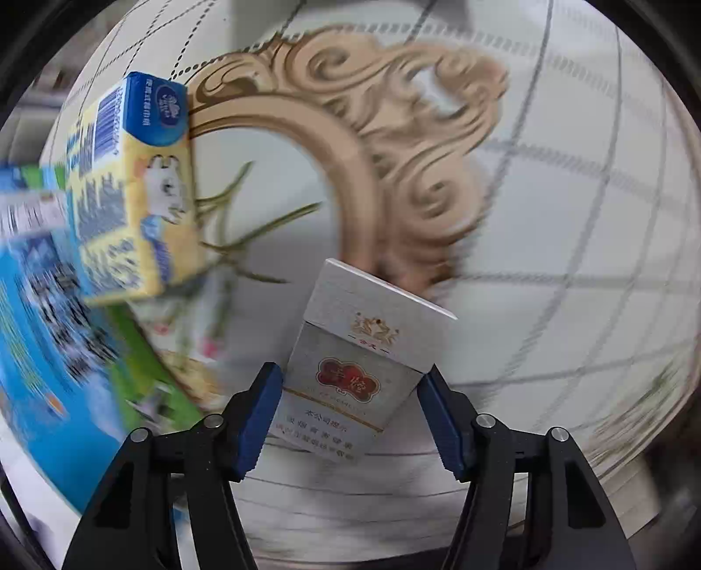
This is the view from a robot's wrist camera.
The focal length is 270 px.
Operator: Calculate the distance from pixel column 309, row 120 to pixel column 296, row 405. Give it in centimeters. Digits only.
Robot: 13
Operator: Calculate the distance from pixel column 276, row 227 to pixel column 206, row 183. Give it in centimeters. Digits only.
Robot: 4
Operator: Calculate the distance from pixel column 505, row 337 to pixel column 281, row 486. Give it in centimeters. Digits only.
Robot: 22
Operator: From the camera's point of view, how much farther is pixel column 281, row 486 than pixel column 206, row 183 (centimeters)? Digits only.
Robot: 8
Operator: Checking: how far is pixel column 296, row 405 from my camera right now (centimeters)? Digits only.
Robot: 13
Operator: Is pixel column 309, row 120 further back in the scene than pixel column 505, row 337? True or false?
Robot: False.
Operator: what depth is pixel column 276, row 227 at
Give it in centimeters. Digits only.
Robot: 11
Operator: Pixel column 278, row 99 is less than 5 centimetres from camera, true? True or false?
Robot: False.
